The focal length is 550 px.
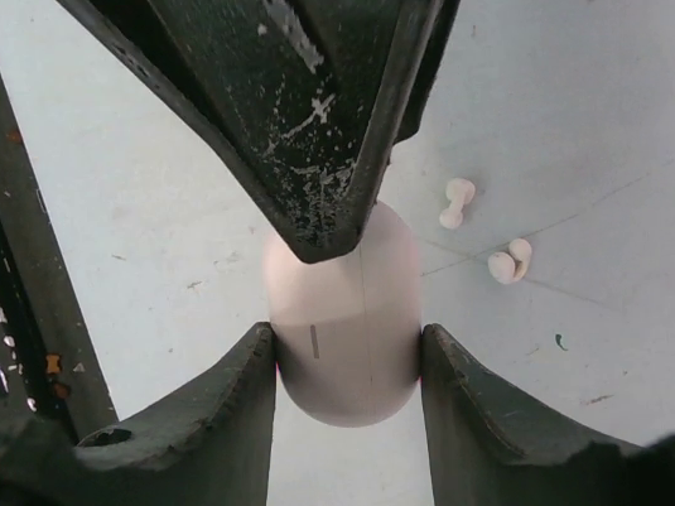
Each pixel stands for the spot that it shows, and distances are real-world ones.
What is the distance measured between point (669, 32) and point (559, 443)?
0.351m

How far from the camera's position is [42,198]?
273 mm

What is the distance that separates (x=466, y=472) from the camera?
7.7 centimetres

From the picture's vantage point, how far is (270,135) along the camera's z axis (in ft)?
0.280

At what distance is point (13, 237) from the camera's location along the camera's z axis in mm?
271

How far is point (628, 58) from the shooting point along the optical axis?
12.70 inches

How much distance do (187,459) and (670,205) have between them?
35.6 cm

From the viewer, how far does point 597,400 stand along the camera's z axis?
0.328 meters

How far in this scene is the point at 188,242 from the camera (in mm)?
283

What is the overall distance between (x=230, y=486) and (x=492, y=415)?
42 millimetres

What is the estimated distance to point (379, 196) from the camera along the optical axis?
0.981 ft

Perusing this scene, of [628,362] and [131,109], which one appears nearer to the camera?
[131,109]

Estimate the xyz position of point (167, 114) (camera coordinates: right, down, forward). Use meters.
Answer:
(-0.086, -0.070, 0.278)

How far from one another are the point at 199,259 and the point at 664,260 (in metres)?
0.280

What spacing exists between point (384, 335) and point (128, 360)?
0.630 ft

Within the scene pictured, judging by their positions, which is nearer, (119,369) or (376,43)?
(376,43)

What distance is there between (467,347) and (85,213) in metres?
0.218

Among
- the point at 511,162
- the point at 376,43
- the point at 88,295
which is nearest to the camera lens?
the point at 376,43

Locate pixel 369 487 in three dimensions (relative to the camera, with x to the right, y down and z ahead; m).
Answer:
(0.018, 0.134, 0.305)

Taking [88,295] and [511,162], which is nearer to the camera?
[88,295]

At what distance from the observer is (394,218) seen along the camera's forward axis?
0.448 feet

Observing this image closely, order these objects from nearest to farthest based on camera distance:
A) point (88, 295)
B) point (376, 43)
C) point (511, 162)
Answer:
point (376, 43) < point (88, 295) < point (511, 162)

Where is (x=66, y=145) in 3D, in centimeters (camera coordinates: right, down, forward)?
(-13.3, -5.3, 27.1)
